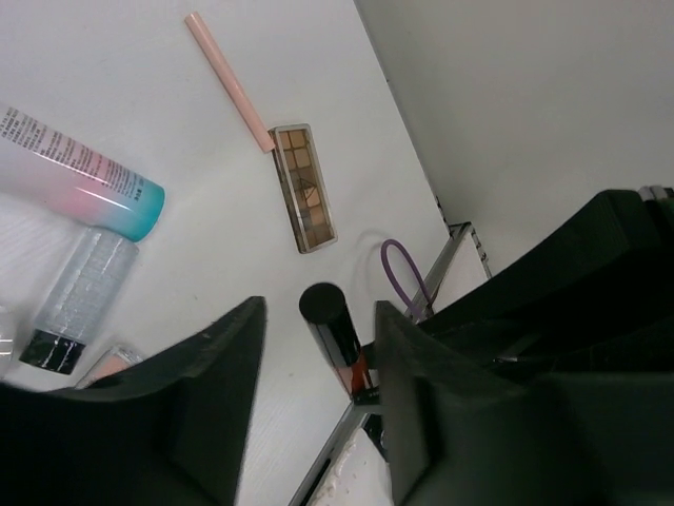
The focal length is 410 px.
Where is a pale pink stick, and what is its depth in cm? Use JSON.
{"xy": [197, 26], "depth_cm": 34.3}
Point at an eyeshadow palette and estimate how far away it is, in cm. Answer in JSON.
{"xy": [296, 158], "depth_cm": 41.9}
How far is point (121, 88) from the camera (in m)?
0.301
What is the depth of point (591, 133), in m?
0.556
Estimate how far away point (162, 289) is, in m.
0.316
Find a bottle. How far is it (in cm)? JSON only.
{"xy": [47, 169], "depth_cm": 22.9}
